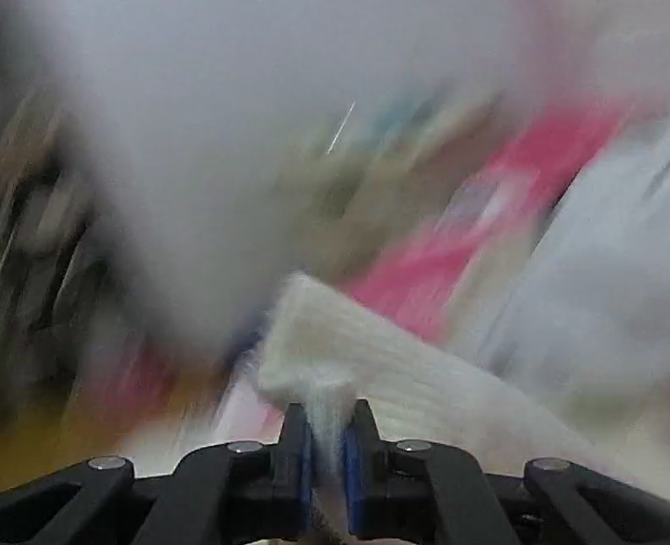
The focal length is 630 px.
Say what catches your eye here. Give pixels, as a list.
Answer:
- cream ribbed knit garment (397, 364)

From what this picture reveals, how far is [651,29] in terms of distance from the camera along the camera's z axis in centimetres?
112.5

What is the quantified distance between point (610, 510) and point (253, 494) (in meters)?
0.053

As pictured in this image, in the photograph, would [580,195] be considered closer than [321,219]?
Yes

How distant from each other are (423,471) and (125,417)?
1828mm

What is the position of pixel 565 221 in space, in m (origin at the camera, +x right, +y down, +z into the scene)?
(0.195, -0.044, 0.508)

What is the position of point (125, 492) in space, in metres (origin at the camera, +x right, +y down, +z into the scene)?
(-0.031, 0.032, 0.085)

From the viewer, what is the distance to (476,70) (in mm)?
1413

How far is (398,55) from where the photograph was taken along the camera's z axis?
1.510 meters

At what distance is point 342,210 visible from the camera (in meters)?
1.438

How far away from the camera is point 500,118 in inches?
55.79

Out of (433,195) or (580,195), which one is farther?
(433,195)

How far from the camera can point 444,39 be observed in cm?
142.8

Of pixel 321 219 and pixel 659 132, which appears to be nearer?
pixel 659 132

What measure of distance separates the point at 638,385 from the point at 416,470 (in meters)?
0.445

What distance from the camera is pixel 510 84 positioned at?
1.375m

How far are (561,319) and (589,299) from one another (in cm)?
2.9

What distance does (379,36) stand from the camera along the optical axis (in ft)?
4.972
